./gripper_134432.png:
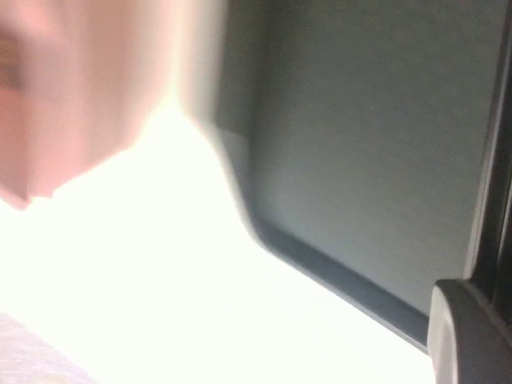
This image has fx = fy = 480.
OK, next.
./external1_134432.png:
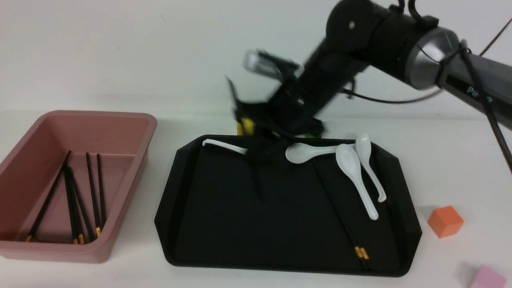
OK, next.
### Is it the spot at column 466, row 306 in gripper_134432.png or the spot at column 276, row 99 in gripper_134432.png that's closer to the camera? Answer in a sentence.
Of the spot at column 466, row 306 in gripper_134432.png and the spot at column 276, row 99 in gripper_134432.png, the camera is closer to the spot at column 466, row 306 in gripper_134432.png.

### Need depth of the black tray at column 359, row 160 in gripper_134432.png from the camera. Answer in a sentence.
The black tray at column 359, row 160 in gripper_134432.png appears at a camera distance of 11.5 inches.

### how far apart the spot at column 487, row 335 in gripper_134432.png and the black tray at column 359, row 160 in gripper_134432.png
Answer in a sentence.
Going straight from the spot at column 487, row 335 in gripper_134432.png to the black tray at column 359, row 160 in gripper_134432.png covers 8.4 inches.

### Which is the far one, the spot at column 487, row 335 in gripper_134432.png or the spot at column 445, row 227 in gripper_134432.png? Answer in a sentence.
From the camera's viewpoint, the farther of the spot at column 487, row 335 in gripper_134432.png and the spot at column 445, row 227 in gripper_134432.png is the spot at column 445, row 227 in gripper_134432.png.

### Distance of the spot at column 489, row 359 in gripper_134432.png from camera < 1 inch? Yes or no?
No.

